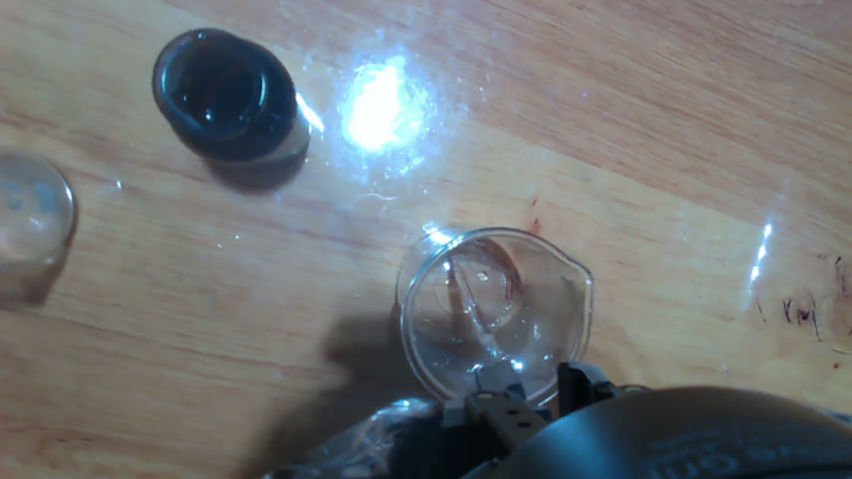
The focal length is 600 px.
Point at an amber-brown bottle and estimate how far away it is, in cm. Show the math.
Position in the image: (222, 84)
Edges: (203, 29), (248, 164)
Size in pixels = √((248 − 203)² + (164 − 29)²) = 142 px
True size ≈ 5.6 cm
Distance = focal length × true size ÷ size in pixels = 600 × 5.6 ÷ 142 = 23.7 cm
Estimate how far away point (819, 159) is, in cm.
37.1
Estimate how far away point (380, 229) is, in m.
0.343
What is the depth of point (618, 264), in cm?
36.1
